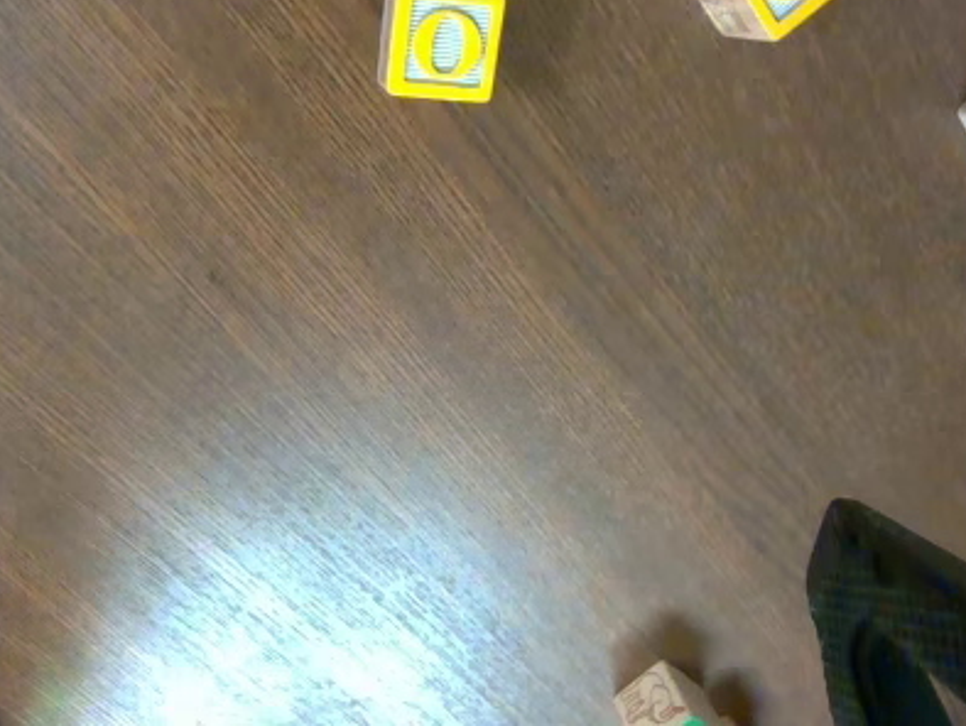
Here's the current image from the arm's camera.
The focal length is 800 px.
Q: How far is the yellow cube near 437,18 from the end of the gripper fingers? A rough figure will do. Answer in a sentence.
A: I'd put it at 16 centimetres.
